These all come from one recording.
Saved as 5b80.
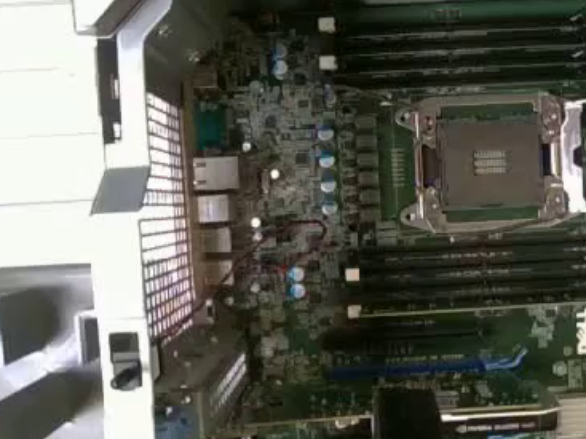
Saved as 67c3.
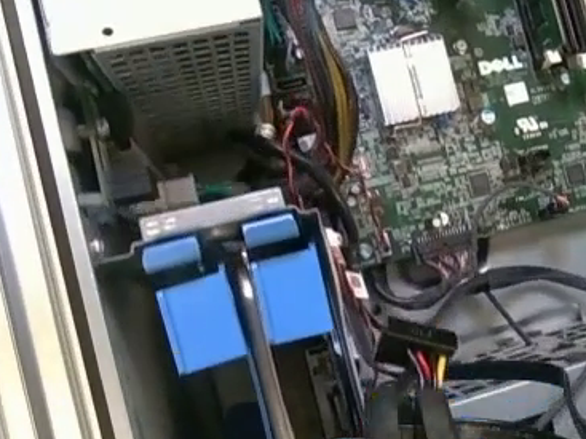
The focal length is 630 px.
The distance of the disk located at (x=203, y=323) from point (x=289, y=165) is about 2.9 inches.
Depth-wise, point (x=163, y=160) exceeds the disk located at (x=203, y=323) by 5.2 inches.
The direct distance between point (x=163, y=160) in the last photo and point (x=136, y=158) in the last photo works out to 3.6 inches.
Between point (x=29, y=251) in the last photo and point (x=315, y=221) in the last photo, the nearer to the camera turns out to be point (x=315, y=221) in the last photo.
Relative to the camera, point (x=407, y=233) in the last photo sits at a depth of 13.4 inches.
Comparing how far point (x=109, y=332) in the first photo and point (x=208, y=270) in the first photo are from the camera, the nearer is point (x=109, y=332) in the first photo.
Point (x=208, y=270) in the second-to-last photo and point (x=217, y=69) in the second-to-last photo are 4.3 inches apart.
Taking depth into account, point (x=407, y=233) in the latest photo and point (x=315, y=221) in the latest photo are 5.9 inches apart.
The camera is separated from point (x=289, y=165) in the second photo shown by 9.4 inches.
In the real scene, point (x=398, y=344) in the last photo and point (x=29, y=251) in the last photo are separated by 9.4 inches, point to point.
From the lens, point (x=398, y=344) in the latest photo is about 7.6 inches away.
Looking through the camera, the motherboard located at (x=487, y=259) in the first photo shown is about 13.6 inches away.
